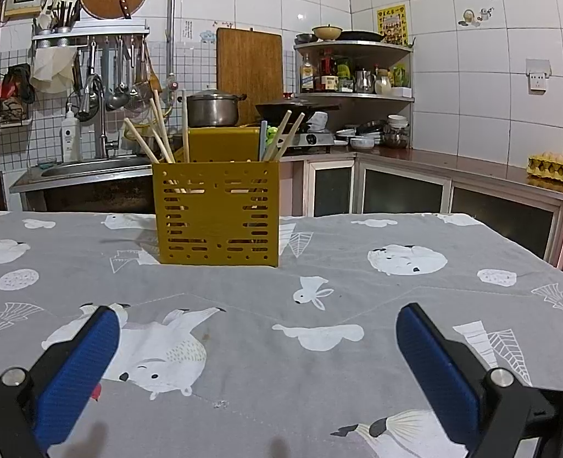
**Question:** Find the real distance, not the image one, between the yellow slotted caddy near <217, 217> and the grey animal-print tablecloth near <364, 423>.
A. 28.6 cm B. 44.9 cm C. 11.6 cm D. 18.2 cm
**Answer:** A. 28.6 cm

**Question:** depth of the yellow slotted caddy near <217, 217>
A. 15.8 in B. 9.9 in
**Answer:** A. 15.8 in

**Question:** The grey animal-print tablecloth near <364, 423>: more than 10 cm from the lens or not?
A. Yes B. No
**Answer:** A. Yes

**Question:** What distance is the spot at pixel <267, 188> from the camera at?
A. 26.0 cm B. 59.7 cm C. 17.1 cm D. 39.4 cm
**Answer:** D. 39.4 cm

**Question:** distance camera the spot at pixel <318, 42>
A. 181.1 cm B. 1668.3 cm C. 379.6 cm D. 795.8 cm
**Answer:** A. 181.1 cm

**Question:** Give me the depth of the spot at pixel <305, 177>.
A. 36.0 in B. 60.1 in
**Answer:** B. 60.1 in

